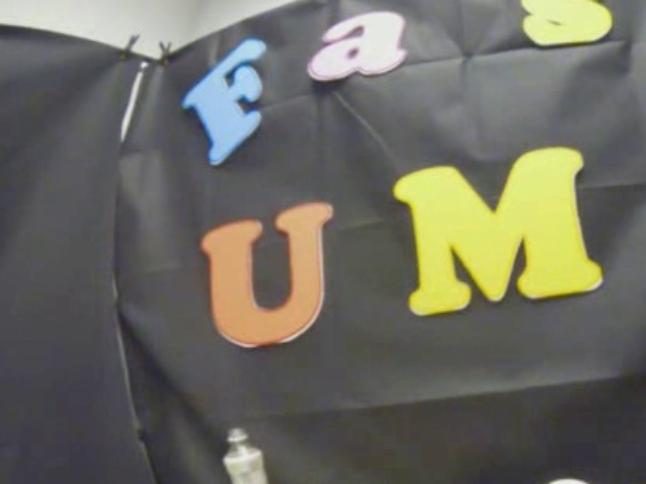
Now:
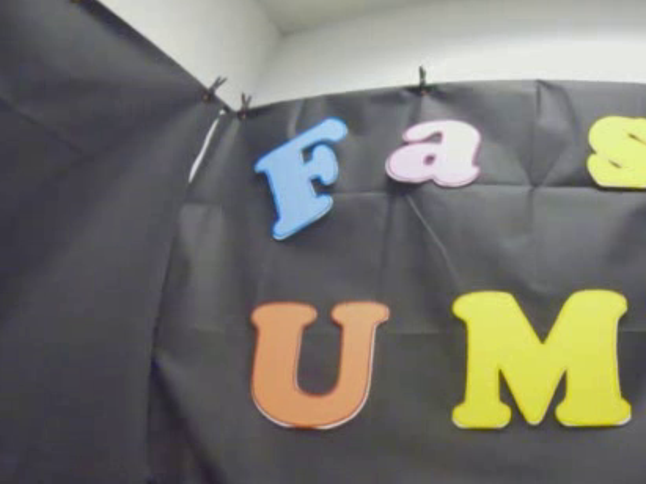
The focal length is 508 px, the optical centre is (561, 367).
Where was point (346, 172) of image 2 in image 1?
[270, 85]
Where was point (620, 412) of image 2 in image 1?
[589, 276]
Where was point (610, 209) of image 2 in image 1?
[554, 67]
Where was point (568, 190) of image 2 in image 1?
[504, 55]
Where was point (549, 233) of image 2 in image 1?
[488, 99]
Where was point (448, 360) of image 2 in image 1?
[398, 246]
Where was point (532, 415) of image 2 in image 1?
[493, 291]
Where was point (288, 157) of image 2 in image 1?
[213, 86]
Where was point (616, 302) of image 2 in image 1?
[571, 159]
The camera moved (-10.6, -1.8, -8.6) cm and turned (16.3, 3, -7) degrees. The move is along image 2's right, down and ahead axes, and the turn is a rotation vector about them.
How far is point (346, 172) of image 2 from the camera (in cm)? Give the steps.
In image 1: (270, 85)
Lens distortion: too large to triangulate
Estimated depth ~ 104.4 cm
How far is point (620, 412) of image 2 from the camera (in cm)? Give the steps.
In image 1: (589, 276)
Lens distortion: too large to triangulate
Estimated depth ~ 99.4 cm
